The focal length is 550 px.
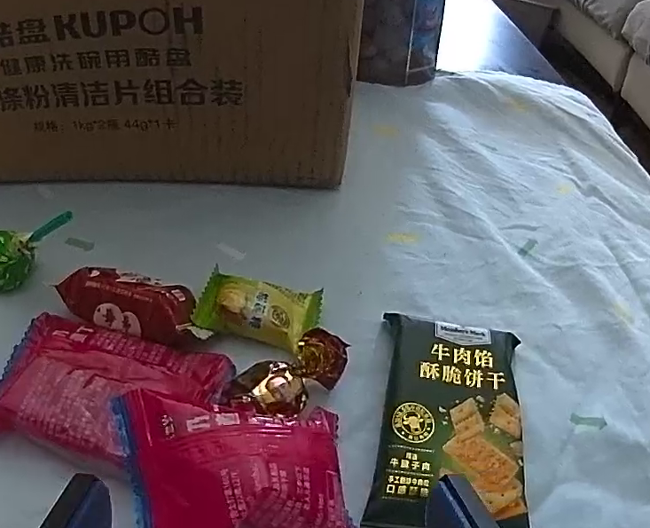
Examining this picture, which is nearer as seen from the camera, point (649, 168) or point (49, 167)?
point (49, 167)

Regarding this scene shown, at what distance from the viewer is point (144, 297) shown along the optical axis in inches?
6.89

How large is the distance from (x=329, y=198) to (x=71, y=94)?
131 mm

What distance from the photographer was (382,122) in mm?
321

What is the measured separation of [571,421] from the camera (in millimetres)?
179

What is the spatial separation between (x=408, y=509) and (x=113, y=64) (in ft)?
0.67

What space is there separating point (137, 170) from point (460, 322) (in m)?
0.17

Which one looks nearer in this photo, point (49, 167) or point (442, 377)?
point (442, 377)

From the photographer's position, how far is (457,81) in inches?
14.56

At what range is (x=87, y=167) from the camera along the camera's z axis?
0.25 metres

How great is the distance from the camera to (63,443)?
142mm

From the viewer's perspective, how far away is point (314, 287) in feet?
0.71

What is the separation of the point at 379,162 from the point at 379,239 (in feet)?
0.21

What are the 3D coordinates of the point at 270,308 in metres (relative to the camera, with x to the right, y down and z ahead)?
(-0.019, 0.015, 0.190)

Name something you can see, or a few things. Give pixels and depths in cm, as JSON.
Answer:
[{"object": "open cardboard box", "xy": [129, 32], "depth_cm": 20.2}, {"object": "gold-wrapped sweet", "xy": [288, 378], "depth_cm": 16.1}, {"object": "red candy", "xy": [124, 303], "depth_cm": 17.7}, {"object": "green lollipop", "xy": [9, 258], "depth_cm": 19.2}, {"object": "dark green cracker pack", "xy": [457, 431], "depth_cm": 16.3}, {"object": "crumpled red packet", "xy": [244, 484], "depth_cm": 11.8}]

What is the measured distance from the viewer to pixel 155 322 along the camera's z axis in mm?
173

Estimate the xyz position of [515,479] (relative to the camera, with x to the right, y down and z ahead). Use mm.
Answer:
(60, 64, 151)

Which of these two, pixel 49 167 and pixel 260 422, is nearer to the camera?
pixel 260 422
